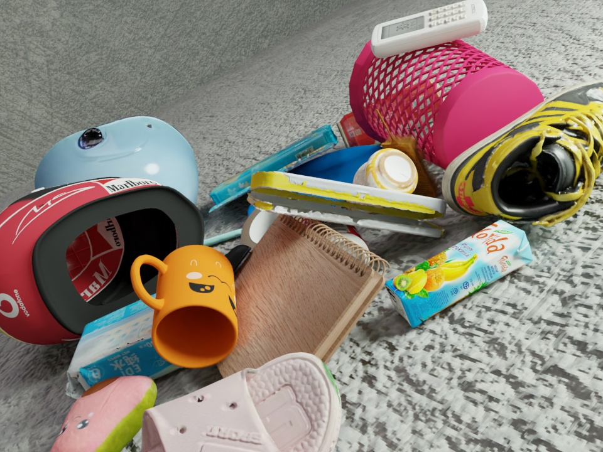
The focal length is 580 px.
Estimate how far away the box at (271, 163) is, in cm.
92.5
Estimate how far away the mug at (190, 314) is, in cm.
55.1
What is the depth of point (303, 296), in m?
0.531
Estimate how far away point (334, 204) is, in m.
0.571
